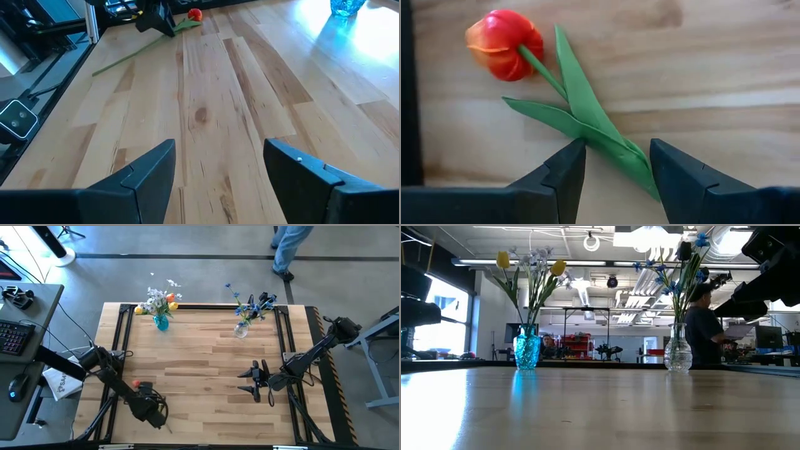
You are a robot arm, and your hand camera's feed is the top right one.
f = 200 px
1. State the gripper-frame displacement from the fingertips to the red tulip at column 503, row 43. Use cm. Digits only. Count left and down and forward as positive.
[5.7, -5.4, 0.5]
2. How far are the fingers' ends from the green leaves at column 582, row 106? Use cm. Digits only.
3.1
